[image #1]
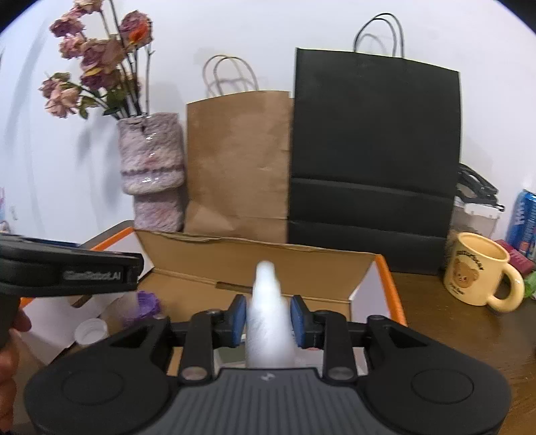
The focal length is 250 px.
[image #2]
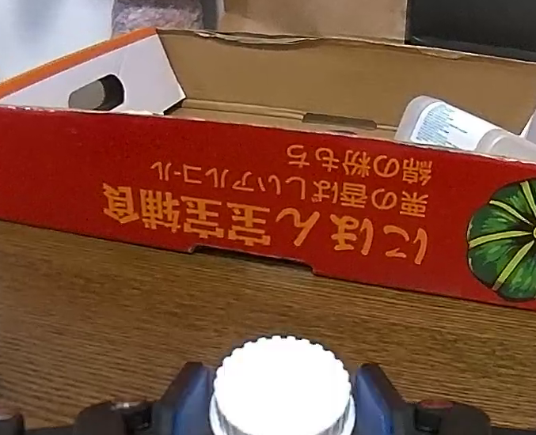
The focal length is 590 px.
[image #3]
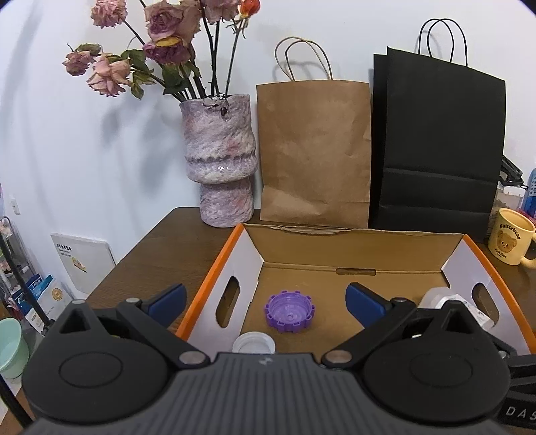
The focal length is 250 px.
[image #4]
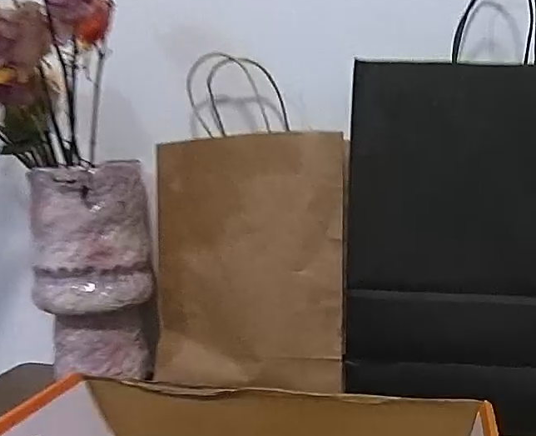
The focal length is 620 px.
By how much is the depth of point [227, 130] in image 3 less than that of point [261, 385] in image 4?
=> 21.0 cm
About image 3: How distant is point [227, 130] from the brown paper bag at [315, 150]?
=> ~15.5 cm
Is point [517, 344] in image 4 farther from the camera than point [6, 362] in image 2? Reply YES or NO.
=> YES
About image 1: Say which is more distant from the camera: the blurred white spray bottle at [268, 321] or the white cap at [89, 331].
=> the white cap
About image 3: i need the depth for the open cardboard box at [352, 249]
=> ~32.8 cm
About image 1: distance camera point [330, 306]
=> ~28.2 cm
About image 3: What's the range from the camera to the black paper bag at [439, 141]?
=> ~32.4 cm
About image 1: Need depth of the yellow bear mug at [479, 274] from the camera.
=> ~24.5 cm
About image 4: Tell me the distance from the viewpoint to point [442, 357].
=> ~51.5 cm
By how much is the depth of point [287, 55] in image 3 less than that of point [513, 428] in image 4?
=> 9.2 cm
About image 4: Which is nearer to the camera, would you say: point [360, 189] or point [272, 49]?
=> point [360, 189]
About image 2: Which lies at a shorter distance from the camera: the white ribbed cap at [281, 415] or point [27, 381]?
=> the white ribbed cap at [281, 415]
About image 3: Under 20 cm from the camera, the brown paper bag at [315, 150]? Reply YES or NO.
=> NO
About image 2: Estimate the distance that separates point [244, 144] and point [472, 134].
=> ~12.4 cm
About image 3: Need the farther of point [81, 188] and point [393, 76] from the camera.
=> point [81, 188]
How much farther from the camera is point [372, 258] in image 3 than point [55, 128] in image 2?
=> 5.6 cm
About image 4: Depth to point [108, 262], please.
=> ~60.9 cm
